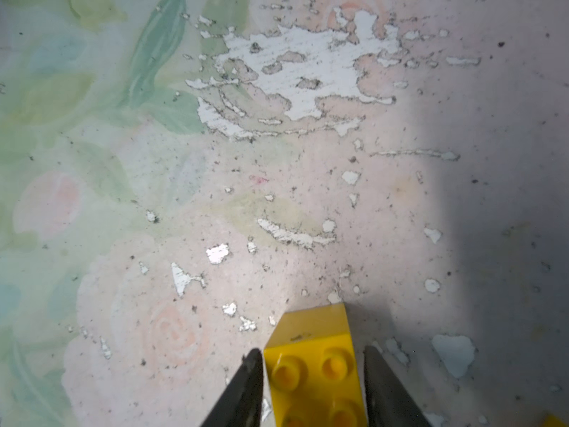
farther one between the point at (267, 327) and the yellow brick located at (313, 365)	The point at (267, 327).
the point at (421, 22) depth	4.7 inches.
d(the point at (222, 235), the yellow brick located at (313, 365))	3.0 inches.
